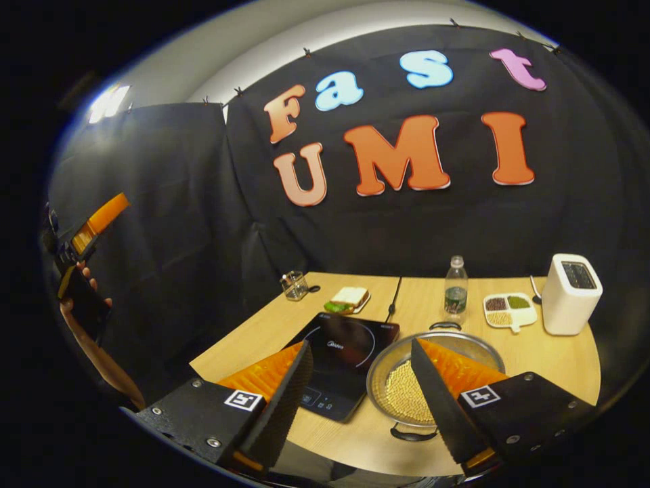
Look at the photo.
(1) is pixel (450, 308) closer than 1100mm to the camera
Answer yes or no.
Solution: yes
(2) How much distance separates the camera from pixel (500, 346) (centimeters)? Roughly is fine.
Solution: 34
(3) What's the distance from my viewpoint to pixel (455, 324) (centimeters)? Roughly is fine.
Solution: 46
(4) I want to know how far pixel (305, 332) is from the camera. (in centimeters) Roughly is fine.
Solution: 57
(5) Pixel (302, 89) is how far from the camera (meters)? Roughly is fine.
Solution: 0.69
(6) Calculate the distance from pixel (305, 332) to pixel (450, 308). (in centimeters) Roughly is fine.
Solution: 41
